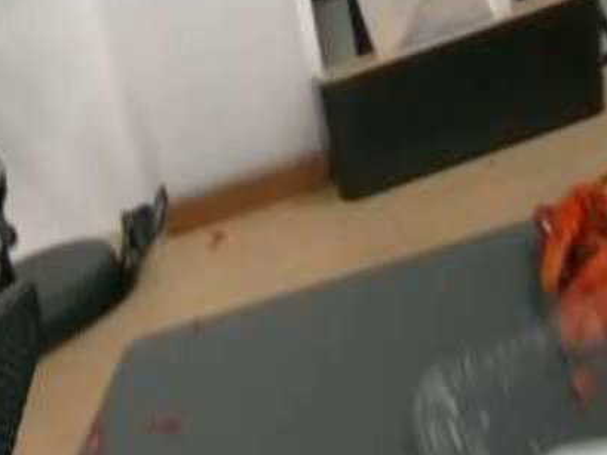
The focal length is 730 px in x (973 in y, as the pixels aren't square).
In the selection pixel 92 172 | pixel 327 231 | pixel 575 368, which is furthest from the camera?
pixel 92 172

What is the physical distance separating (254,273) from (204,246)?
9.3cm

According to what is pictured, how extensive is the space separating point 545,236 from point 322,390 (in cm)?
13.9

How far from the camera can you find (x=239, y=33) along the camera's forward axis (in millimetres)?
639

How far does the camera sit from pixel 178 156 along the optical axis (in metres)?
0.665

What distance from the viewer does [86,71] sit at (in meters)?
0.680

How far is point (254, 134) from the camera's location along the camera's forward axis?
0.661 meters

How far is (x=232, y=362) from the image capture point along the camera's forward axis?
42.6 centimetres

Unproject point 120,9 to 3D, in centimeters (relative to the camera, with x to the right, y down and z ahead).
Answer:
(-16.7, -14.9, 65.0)

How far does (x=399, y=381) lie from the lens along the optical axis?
36.0 centimetres

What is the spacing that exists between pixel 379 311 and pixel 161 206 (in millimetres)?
300

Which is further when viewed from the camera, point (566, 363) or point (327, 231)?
point (327, 231)

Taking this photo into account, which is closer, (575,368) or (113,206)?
(575,368)

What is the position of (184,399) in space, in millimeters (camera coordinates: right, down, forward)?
(-67, 73, 405)

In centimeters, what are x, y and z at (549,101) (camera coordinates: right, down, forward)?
(19.9, -7.7, 59.4)

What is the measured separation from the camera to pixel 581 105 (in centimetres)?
59.9

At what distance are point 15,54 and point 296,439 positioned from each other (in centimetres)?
47.2

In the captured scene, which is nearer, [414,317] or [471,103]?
[414,317]

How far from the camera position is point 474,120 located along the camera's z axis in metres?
0.589

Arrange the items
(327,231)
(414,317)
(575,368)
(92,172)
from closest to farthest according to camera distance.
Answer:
(575,368), (414,317), (327,231), (92,172)

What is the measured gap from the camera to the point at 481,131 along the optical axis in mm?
592

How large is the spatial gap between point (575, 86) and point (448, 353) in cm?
30.0

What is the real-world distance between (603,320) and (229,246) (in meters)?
0.333
